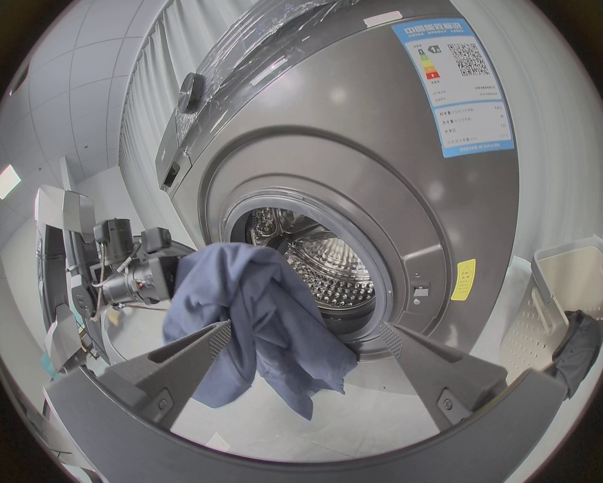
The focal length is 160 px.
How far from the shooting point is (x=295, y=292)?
22.8 centimetres

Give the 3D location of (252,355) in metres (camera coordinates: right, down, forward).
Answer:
(-0.049, 0.115, 0.140)

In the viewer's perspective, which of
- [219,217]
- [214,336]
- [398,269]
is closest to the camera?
[214,336]

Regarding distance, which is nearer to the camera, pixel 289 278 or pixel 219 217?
pixel 289 278

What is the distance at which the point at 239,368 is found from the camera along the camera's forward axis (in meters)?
0.127

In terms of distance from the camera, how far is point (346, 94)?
0.322 ft

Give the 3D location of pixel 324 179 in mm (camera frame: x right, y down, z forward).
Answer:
(23, -61, 155)

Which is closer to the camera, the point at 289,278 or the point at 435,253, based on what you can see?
the point at 435,253

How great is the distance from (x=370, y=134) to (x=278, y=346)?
27.5 centimetres

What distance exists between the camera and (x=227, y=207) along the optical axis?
0.833 feet

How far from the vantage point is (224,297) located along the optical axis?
0.473 ft

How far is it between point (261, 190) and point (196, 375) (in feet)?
0.626

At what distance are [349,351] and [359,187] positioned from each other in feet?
1.011

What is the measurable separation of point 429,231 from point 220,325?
0.588ft

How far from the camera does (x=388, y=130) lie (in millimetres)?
100

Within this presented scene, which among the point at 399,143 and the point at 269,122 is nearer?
the point at 399,143

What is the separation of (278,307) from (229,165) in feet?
0.671

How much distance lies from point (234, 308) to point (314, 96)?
208 millimetres

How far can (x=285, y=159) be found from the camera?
162 millimetres

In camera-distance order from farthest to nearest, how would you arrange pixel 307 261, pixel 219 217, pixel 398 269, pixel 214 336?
pixel 307 261 > pixel 219 217 > pixel 398 269 > pixel 214 336

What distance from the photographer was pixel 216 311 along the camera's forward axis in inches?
5.40

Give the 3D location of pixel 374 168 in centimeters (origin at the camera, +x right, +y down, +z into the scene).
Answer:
(6.1, -6.2, 12.4)

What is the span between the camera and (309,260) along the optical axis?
62.6 centimetres
